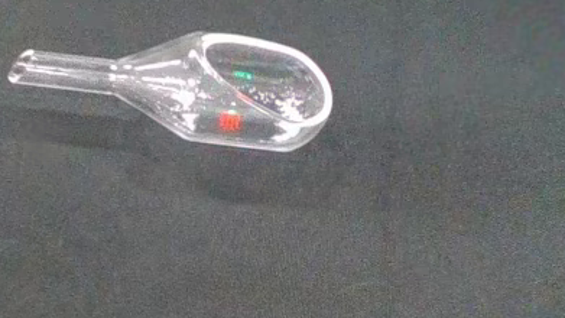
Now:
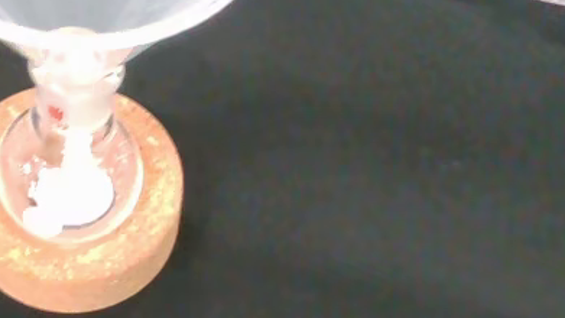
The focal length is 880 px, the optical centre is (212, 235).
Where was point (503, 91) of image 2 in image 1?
[126, 266]
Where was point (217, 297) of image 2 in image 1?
out of view
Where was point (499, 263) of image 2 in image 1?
out of view
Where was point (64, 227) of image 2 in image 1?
out of view
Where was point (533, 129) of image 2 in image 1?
[162, 317]
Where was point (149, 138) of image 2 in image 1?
out of view
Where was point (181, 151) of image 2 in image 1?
out of view
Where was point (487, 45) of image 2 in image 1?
[114, 203]
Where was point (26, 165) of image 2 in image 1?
out of view
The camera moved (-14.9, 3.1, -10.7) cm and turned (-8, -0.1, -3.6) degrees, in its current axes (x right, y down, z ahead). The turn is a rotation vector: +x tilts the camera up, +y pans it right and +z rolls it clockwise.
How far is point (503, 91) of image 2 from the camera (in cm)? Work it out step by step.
Match in image 1: (126, 266)
Lens distortion: small
Without the rotation = (126, 266) rotated by (8, 0.1, 3.6) degrees = (129, 137)
Disparity in x = 129 - 503 = -374 px
Pixels from centre = 129 - 212 = -83 px
Depth = (focal length * move right - pixels from centre * move ahead) / disparity = (880 * (-14.9) - (-83) * (-10.7)) / (-374) = (-13112 - 888.1) / (-374) = -14000.1 / (-374) = 37.4 cm
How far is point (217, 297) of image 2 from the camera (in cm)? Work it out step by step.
Match in image 1: out of view, so can't triangulate
Depth ≈ 32.4 cm
